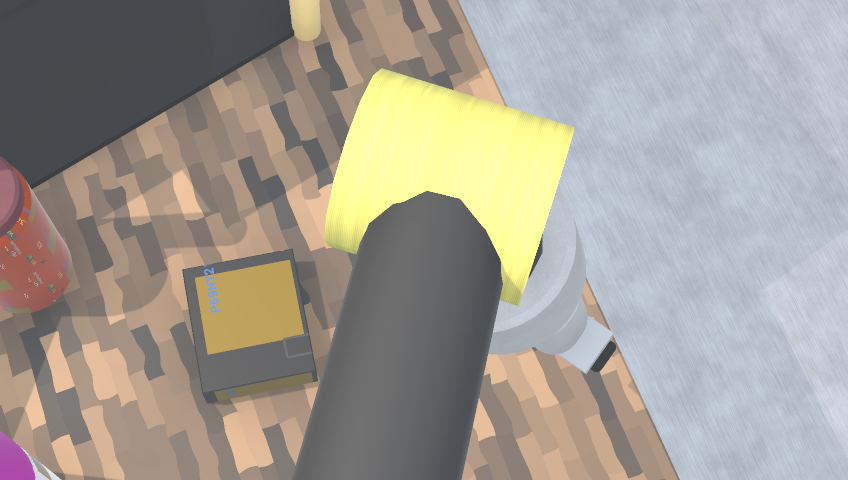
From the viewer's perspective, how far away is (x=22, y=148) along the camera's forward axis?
34.78 inches

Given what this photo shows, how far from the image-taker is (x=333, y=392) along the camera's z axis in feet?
1.258

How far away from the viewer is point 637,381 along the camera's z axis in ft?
5.143

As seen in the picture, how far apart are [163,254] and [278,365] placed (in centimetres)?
11.9

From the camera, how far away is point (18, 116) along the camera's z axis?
0.892 metres

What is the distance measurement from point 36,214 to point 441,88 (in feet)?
1.313

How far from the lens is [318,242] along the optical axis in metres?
0.875

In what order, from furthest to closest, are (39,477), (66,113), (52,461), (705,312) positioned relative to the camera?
(705,312), (66,113), (52,461), (39,477)

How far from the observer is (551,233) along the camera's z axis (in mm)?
506

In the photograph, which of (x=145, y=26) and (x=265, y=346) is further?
(x=145, y=26)

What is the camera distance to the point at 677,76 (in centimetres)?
171.6

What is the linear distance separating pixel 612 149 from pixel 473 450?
35.72 inches

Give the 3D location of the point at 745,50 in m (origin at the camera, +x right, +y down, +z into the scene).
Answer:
(0.429, -0.253, 1.734)

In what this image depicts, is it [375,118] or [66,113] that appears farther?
[66,113]

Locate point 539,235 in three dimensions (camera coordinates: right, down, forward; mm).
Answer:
(37, -1, 412)

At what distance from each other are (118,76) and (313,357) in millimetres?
252

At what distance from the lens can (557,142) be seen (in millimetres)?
422
